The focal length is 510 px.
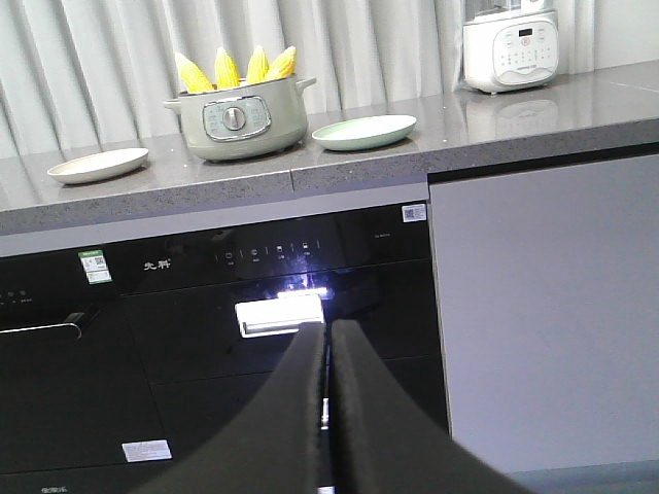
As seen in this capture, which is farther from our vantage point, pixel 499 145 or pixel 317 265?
pixel 317 265

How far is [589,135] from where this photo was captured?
816mm

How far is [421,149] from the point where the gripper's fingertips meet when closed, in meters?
0.763

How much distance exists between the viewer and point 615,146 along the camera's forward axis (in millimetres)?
821

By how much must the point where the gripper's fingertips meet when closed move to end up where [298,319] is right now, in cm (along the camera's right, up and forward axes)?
(-6.0, -13.9, 86.2)

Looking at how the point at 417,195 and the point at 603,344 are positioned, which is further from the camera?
the point at 603,344

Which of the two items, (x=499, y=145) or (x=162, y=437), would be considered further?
(x=162, y=437)

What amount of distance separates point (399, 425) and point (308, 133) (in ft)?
3.616

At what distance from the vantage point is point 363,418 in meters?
0.077

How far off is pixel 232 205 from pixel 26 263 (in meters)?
0.412

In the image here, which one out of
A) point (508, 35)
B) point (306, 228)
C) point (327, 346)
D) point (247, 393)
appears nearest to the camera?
point (327, 346)

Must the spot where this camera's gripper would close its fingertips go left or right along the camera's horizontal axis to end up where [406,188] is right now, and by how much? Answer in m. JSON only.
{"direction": "right", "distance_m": 0.131}

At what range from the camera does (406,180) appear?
86.7 centimetres

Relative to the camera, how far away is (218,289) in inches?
37.95

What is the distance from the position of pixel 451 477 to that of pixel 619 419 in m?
1.180

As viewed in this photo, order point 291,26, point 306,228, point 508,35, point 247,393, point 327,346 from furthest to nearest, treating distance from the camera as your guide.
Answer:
point 291,26 → point 508,35 → point 247,393 → point 306,228 → point 327,346

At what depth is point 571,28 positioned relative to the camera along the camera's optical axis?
133.1cm

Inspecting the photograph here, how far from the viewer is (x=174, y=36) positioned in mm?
1387

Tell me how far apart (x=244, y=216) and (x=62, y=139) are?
935 mm

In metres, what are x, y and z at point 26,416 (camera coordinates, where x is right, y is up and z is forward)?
(-0.637, -0.389, 1.086)

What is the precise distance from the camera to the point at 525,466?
109.6 cm

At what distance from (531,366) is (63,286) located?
0.906 m

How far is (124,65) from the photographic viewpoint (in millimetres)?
1458

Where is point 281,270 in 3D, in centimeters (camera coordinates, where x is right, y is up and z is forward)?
(-8.8, -7.1, 94.4)

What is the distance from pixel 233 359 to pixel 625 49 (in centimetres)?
126.0

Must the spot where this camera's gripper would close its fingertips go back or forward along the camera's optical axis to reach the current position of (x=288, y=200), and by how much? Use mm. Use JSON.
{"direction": "forward", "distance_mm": 767}

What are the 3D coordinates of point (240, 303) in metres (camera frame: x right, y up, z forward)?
(-0.169, -0.136, 0.974)
